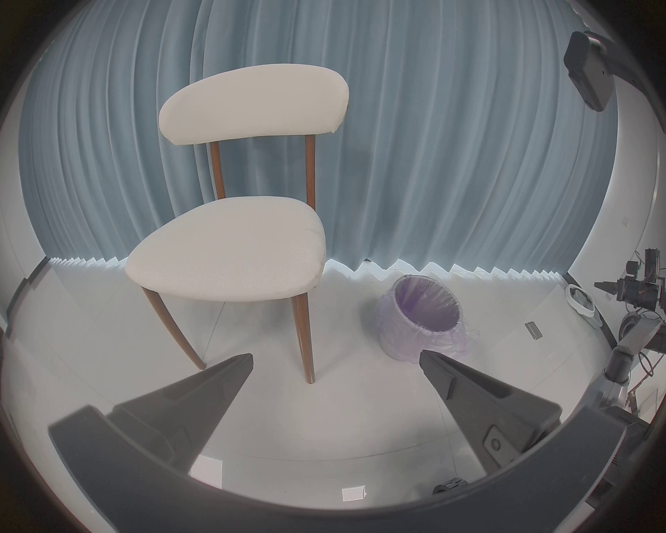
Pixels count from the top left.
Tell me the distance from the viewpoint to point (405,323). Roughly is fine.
432mm
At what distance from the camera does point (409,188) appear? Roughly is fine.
625mm
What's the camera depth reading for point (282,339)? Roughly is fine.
607mm
